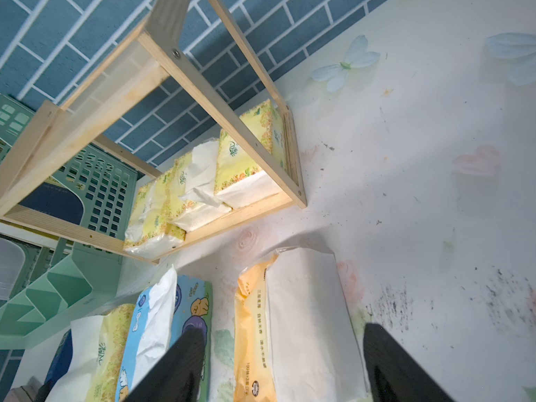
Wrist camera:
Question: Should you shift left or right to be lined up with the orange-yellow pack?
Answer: It's left for the orange-yellow pack.

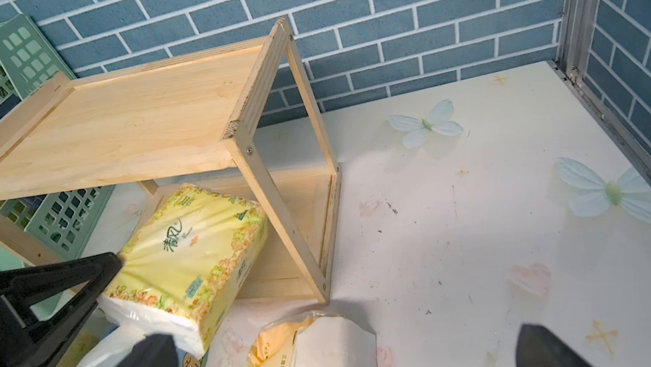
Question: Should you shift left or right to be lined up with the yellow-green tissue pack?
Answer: It's left for the yellow-green tissue pack.

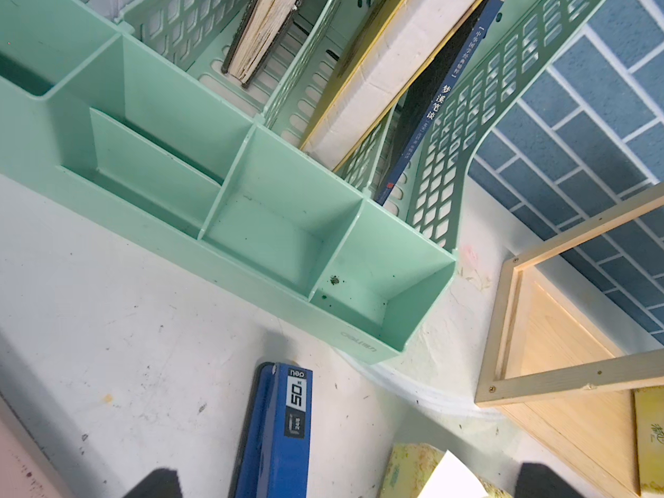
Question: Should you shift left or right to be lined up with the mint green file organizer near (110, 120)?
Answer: It's left for the mint green file organizer near (110, 120).

